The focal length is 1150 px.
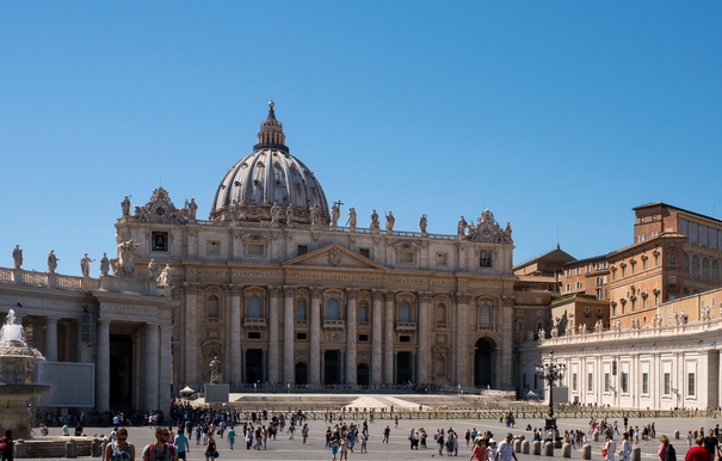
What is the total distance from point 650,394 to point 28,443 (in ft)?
165

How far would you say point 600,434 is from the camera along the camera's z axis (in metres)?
42.6

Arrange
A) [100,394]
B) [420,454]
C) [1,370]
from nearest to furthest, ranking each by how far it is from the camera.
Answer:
[1,370] → [420,454] → [100,394]

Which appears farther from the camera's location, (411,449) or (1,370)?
(411,449)

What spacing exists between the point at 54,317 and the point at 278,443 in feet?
54.2

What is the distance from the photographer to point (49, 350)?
2039 inches

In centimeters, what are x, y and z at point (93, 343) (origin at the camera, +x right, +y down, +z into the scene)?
(-1240, 523, 5366)

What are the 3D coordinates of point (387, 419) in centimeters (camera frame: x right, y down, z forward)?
(139, 998, 6094)

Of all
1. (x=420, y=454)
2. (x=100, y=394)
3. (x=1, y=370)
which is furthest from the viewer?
(x=100, y=394)

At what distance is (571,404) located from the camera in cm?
7892

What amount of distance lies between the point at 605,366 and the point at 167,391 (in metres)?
33.0

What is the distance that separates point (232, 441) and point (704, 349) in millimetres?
34651

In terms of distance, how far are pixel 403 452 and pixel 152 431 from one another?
11782mm

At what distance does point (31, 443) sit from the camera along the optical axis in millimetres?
27066

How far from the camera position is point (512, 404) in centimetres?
7757

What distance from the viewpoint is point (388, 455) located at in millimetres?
34004

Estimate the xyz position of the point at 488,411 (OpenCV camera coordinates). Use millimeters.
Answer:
(7737, 10952, 69949)

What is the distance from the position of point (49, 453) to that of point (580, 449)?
16.1 metres

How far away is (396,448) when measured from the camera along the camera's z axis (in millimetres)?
38884

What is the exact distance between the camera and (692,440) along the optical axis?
3317 centimetres

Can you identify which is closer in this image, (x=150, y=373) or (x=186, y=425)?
(x=186, y=425)

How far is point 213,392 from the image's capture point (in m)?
54.6

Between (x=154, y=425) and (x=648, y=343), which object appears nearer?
(x=154, y=425)
